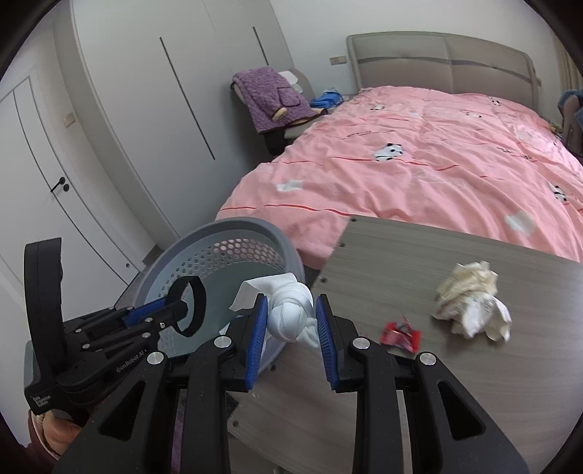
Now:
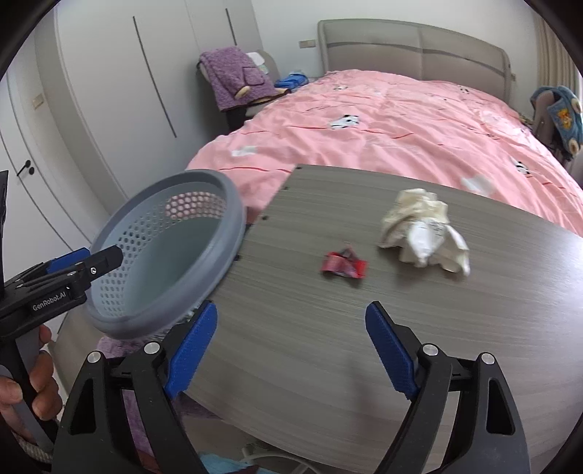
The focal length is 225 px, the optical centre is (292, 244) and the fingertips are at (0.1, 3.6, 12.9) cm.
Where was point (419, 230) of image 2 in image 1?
[473, 309]
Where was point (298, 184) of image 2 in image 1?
[353, 240]
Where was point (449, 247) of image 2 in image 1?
[496, 318]
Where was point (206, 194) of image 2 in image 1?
[258, 243]
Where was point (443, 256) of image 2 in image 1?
[489, 326]
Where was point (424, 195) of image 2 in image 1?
[479, 269]
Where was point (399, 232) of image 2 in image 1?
[454, 308]
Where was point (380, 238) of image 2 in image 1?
[436, 310]
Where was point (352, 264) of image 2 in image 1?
[409, 339]
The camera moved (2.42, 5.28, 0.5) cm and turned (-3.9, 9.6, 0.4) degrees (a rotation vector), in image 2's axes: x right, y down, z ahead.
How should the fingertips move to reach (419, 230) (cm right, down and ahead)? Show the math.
In image 1: (473, 309)
Lens distortion: too large to triangulate
Depth ≈ 15.6 cm
Right of the camera ≈ 10.0 cm
Down from the camera ≈ -1.1 cm
From the fingertips = (right, down, depth) − fingertips = (10.0, -1.1, 15.6) − (0.1, 3.6, 12.9) = (9.9, -4.7, 2.7) cm
Between the fingers? no
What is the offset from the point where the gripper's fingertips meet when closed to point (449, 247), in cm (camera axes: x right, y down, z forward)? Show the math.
In image 1: (496, 318)
Lens distortion: too large to triangulate
Depth ≈ 15.3 cm
Right of the camera ≈ 13.1 cm
Down from the camera ≈ 0.2 cm
From the fingertips = (right, down, depth) − fingertips = (13.1, 0.2, 15.3) − (0.1, 3.6, 12.9) = (13.0, -3.4, 2.4) cm
Between the fingers? no
